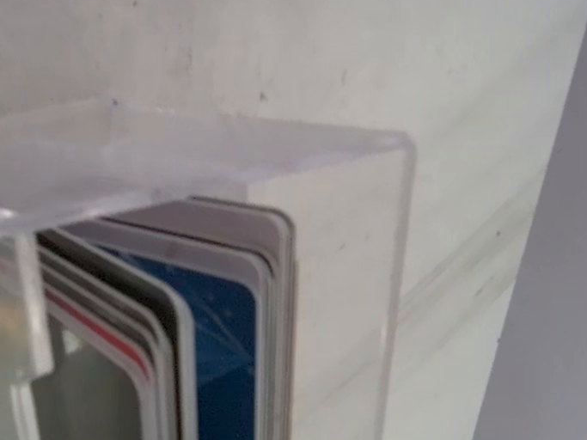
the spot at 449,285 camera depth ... 28.0cm
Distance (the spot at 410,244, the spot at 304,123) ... 8.4cm
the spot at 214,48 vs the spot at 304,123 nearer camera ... the spot at 214,48
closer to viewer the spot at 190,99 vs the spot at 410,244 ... the spot at 190,99
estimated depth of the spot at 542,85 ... 28.7cm
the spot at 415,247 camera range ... 25.1cm
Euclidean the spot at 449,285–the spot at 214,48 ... 16.8cm
